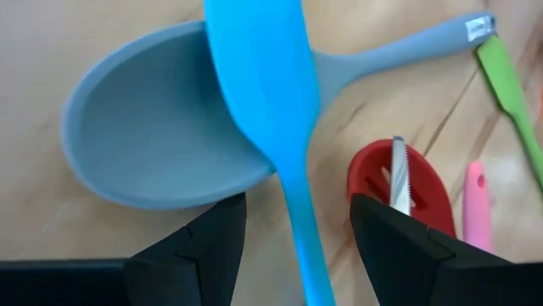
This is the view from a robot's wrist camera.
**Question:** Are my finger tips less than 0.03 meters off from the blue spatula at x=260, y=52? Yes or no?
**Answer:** No

